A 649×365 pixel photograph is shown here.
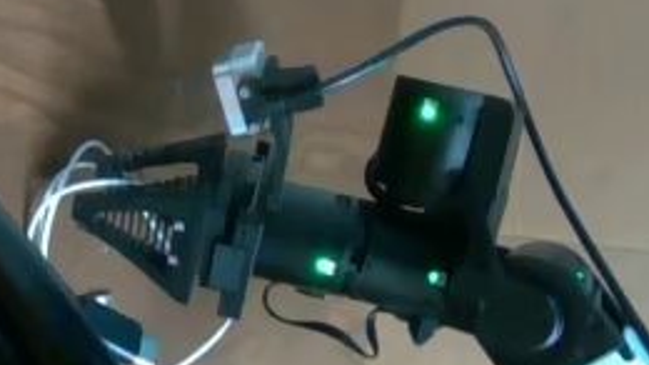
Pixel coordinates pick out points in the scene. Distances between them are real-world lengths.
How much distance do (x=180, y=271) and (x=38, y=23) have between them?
0.512 ft

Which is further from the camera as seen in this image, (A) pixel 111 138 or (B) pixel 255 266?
(A) pixel 111 138

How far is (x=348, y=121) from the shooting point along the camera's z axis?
0.92 metres

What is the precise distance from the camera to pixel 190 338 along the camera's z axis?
2.043 feet

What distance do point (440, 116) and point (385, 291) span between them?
95 millimetres

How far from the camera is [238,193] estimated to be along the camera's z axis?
411 mm

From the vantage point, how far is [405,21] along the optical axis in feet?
3.48

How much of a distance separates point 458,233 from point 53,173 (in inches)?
8.91

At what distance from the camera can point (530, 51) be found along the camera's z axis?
1.01 metres

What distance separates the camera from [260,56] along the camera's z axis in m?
0.41

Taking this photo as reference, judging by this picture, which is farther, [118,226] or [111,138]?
[111,138]

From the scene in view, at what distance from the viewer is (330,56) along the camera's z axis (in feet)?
2.79

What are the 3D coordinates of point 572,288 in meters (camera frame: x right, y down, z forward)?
(0.116, 0.051, 0.398)

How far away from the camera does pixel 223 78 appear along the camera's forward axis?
403 mm

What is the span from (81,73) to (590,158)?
68.7 cm

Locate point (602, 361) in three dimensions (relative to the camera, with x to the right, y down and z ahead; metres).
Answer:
(0.131, 0.086, 0.399)

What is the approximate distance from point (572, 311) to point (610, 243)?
61.9 centimetres

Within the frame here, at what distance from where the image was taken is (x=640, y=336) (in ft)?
1.39

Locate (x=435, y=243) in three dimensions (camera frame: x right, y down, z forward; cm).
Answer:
(5.6, 3.2, 43.3)

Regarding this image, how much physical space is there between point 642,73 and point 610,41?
52mm

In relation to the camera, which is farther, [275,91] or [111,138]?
[111,138]
